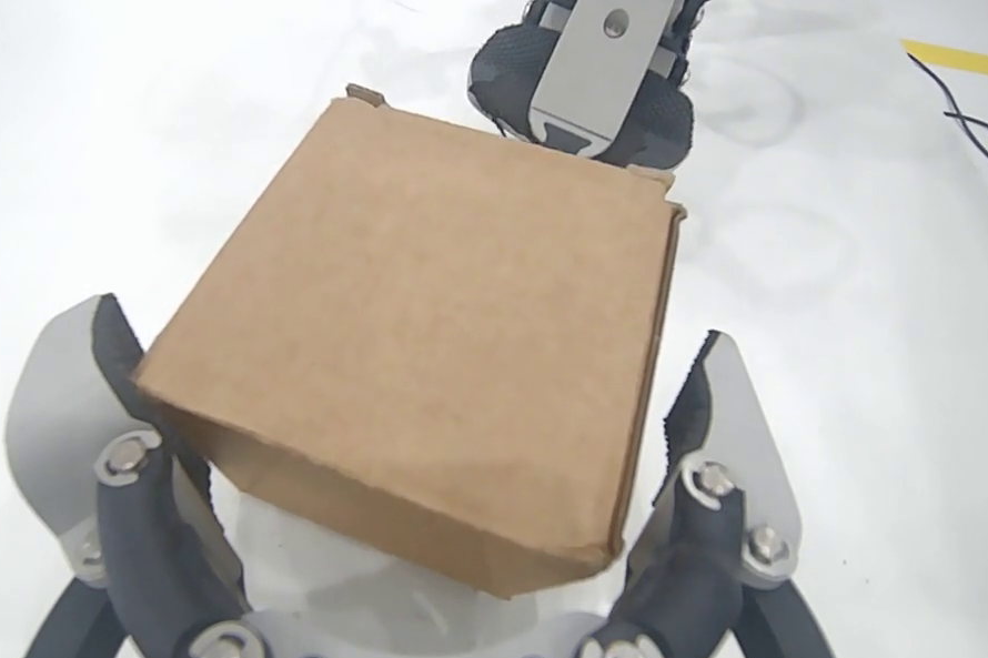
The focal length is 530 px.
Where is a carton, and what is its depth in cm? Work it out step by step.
Location: (421, 336)
Edge pixels: (196, 283), (647, 405)
Size in pixels = √((647 − 196)² + (405 − 283)²) = 467 px
Real size ≈ 8.4 cm
Distance = focal length × real size / size in pixels = 530 × 8.4 / 467 = 9.5 cm
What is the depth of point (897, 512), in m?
0.161
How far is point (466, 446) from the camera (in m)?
0.084
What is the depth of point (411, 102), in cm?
24.8
